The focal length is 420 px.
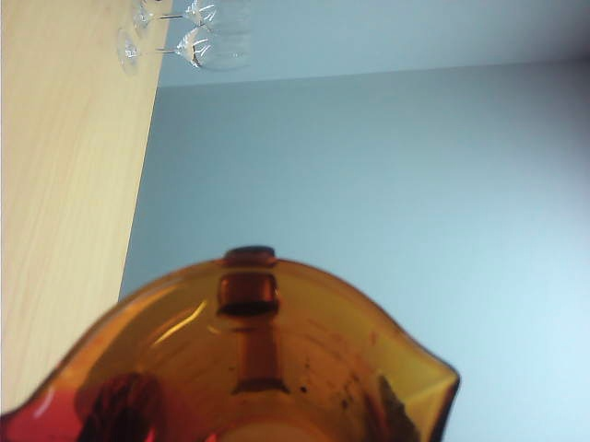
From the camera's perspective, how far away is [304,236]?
179.7cm

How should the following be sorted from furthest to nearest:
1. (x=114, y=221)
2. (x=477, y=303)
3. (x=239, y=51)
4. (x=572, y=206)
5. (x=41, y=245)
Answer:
(x=572, y=206)
(x=477, y=303)
(x=239, y=51)
(x=114, y=221)
(x=41, y=245)

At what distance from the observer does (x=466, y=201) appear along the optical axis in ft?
5.930

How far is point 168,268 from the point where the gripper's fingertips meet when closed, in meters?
1.766

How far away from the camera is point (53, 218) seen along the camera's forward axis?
0.484 metres

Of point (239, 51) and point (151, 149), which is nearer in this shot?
point (239, 51)

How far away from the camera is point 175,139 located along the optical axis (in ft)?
6.990

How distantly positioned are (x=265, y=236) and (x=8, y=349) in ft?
4.638

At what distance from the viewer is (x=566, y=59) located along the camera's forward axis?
6.968ft

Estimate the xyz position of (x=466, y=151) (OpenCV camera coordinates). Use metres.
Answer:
(0.760, -0.313, 1.930)

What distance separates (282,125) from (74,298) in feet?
5.588

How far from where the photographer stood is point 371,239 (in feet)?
5.781

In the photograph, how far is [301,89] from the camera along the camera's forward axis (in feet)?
7.283

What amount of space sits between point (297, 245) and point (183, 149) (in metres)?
0.792

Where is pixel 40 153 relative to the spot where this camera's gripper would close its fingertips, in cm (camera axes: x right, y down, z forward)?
(-28.0, -11.1, 37.2)

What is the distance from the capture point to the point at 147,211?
6.309 ft

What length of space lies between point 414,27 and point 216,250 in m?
1.378

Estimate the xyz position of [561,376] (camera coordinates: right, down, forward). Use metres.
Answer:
(0.904, 0.542, 1.452)

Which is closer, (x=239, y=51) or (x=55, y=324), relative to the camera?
(x=55, y=324)

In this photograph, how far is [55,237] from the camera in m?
0.488

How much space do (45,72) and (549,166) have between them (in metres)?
1.949

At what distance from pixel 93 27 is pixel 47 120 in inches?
7.78

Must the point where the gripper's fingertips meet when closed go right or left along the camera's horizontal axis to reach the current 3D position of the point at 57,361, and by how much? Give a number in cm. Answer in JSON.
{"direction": "left", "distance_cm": 26.6}

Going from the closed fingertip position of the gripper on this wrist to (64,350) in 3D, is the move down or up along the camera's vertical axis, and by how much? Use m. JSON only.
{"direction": "down", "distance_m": 0.116}

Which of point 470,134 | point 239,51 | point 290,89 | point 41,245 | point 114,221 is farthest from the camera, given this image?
point 290,89

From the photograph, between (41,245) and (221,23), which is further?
(221,23)

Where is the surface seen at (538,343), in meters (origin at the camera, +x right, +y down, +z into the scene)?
(0.854, 0.442, 1.507)
